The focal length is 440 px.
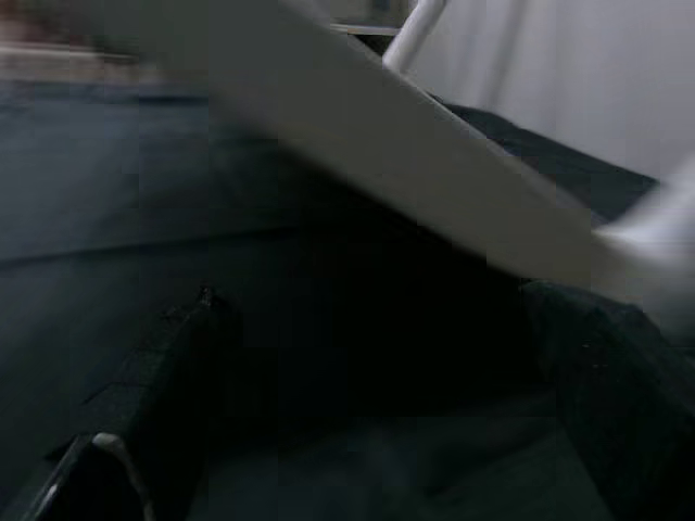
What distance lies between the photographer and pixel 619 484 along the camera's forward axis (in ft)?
0.234

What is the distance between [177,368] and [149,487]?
0.057ft

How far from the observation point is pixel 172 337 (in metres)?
0.075

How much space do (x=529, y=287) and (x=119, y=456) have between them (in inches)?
3.45

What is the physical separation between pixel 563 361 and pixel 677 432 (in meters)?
0.026

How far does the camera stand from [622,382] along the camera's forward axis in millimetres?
69

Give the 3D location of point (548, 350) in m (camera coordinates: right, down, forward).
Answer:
(0.040, 0.019, 0.091)

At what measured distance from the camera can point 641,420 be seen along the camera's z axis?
0.217 ft

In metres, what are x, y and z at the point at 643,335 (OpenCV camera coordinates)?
(0.047, 0.012, 0.071)

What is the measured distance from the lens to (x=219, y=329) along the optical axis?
3.62 inches

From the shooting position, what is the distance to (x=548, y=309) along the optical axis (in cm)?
9.1

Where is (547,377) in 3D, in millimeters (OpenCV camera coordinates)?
(41, 25, 94)

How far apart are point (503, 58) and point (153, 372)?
31.74 inches

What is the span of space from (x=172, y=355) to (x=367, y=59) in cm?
7.6

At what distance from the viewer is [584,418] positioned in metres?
0.079

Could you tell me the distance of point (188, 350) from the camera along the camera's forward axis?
7.7cm

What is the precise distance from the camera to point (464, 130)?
0.381 feet
